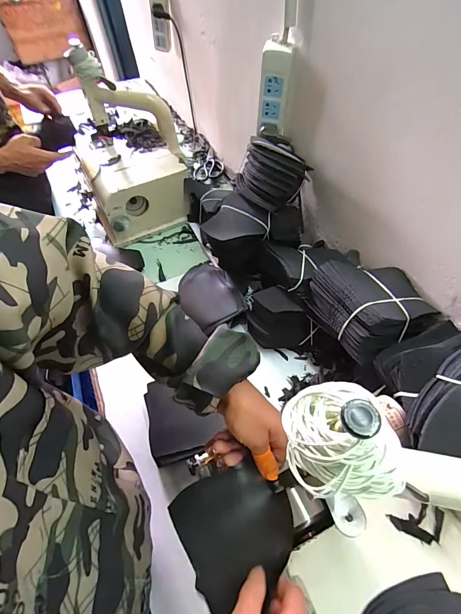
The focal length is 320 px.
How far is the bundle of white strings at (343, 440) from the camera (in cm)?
21.2
